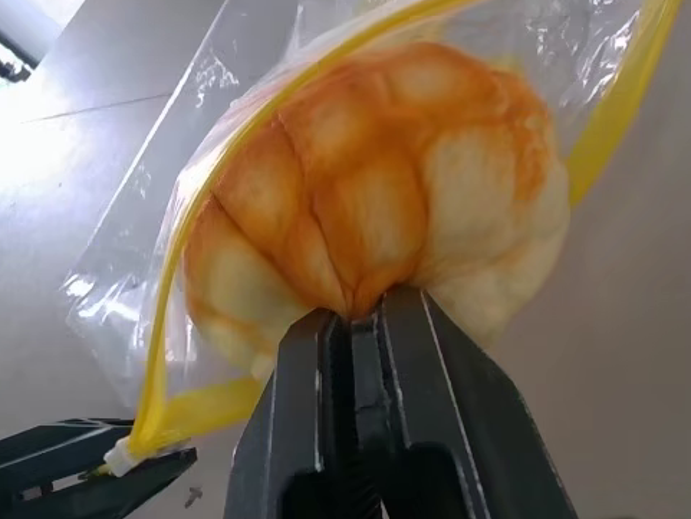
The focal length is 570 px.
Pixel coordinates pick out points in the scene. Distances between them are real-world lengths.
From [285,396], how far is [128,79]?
50.9cm

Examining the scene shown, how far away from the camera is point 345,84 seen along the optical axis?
0.090m

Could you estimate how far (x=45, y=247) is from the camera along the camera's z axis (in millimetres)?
417

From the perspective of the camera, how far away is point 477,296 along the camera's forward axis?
100mm

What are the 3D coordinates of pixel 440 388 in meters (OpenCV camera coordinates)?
(0.011, 0.015, 0.066)

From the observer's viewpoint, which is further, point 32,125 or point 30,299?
point 32,125

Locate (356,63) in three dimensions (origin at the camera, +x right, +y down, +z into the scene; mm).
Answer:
(2, -31, 92)

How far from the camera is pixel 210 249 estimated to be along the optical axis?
0.307 feet

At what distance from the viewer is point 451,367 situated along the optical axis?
0.225 ft

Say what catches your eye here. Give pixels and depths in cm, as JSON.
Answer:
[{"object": "orange snack", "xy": [381, 219], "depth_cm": 8.5}]

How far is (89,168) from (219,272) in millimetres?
418

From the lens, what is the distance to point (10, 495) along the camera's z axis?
160 millimetres

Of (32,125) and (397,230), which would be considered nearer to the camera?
(397,230)

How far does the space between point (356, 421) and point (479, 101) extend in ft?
0.176

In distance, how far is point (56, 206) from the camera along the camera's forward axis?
44.7cm

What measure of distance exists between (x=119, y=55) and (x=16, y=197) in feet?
0.564

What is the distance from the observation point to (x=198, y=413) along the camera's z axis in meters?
0.112

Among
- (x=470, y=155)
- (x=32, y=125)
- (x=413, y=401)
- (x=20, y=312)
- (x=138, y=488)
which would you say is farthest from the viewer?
(x=32, y=125)
